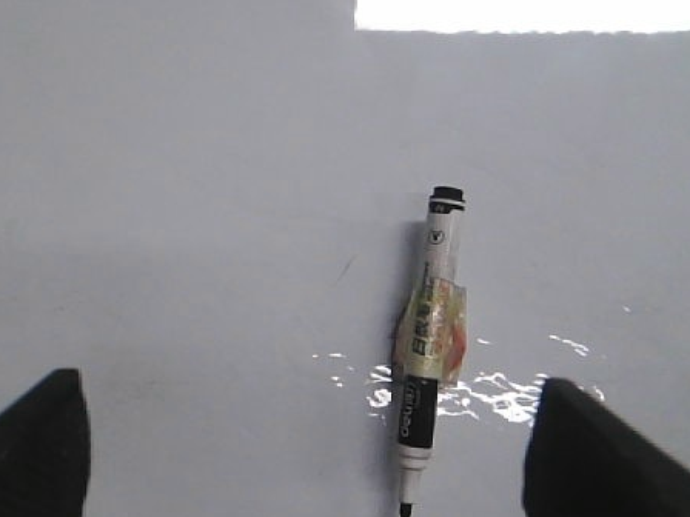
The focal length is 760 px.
how far away is the surface at (322,191) from the camera in this shot
Give it in cm. About 34.5 centimetres from the camera.
The surface at (381,377) is less than 43 centimetres from camera, true? yes
Please tell me the depth of the surface at (375,496) as seen from the camera. Give it in cm. Roughly 33.3 centimetres.
Give me the range from the camera to the surface at (14,170). Give it in cm. About 33.4 centimetres from the camera.
Estimate how far from the lens the surface at (481,465) is. Give it in cm. 33.8 centimetres or so.
